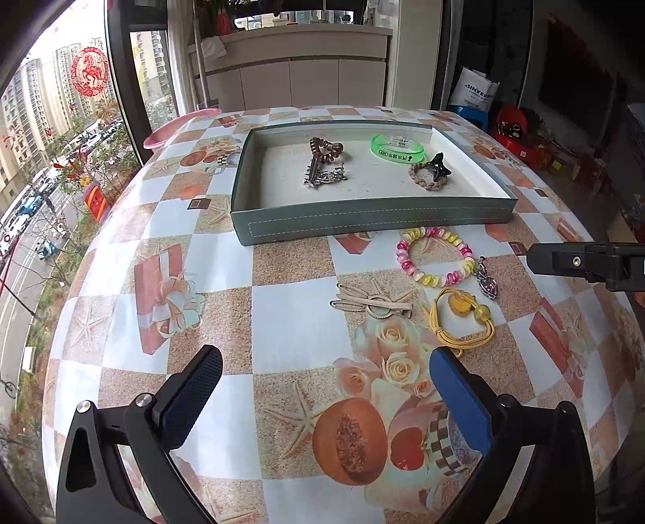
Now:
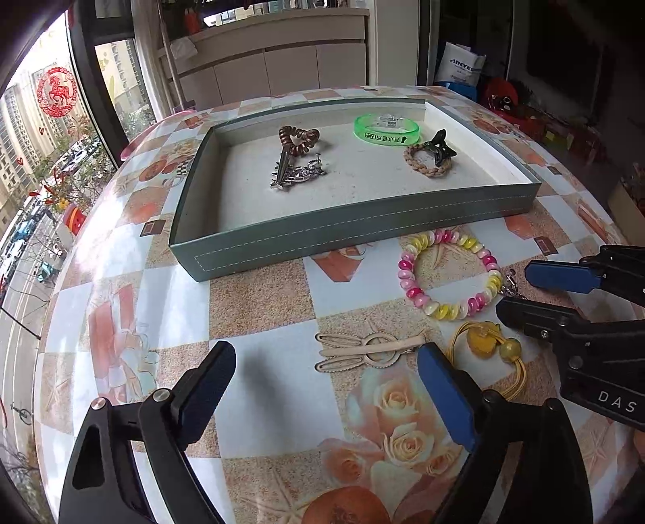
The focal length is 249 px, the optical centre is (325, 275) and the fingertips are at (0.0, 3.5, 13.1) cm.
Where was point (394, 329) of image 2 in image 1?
[391, 288]
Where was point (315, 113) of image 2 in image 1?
[339, 129]
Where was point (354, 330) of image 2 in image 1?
[362, 285]
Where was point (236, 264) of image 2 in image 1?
[278, 234]
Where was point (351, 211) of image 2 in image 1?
[366, 204]
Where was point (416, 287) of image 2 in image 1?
[408, 261]
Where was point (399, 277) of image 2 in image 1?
[396, 254]
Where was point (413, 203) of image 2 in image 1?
[410, 204]
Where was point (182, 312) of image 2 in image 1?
[228, 267]
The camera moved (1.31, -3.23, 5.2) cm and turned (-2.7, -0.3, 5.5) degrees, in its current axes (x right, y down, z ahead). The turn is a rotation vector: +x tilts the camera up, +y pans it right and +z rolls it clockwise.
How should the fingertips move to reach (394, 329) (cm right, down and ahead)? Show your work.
Same point in image 1: (391, 288)
Lens distortion: small
Corrected for the turn = (391, 288) rotated by (2.7, 0.3, -5.5) degrees = (393, 270)
Disparity in y = 270 − 329 = -59 px
Pixels from centre = 270 − 275 = -5 px
Depth = (focal length × move down − pixels from centre × move ahead) / disparity = (249 × (-3.23) − (-5) × 5.2) / (-59) = (-804.27 − (-26)) / (-59) = -778.27 / (-59) = 13.2 cm
Right of the camera ≈ 3.8 cm
Down from the camera ≈ 3.0 cm
From the fingertips = (right, down, depth) − fingertips = (3.8, 3.0, 13.2) − (0.0, 3.5, 13.1) = (3.8, -0.5, 0.1) cm
Between the fingers? maybe
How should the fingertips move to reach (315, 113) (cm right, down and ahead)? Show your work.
Same point in image 1: (339, 129)
Lens distortion: too large to triangulate
Depth by eye ≈ 25.8 cm
Right of the camera ≈ -1.2 cm
Down from the camera ≈ -19.9 cm
From the fingertips = (right, down, depth) − fingertips = (-1.2, -19.9, 25.8) − (0.0, 3.5, 13.1) = (-1.2, -23.4, 12.7) cm
Between the fingers? no
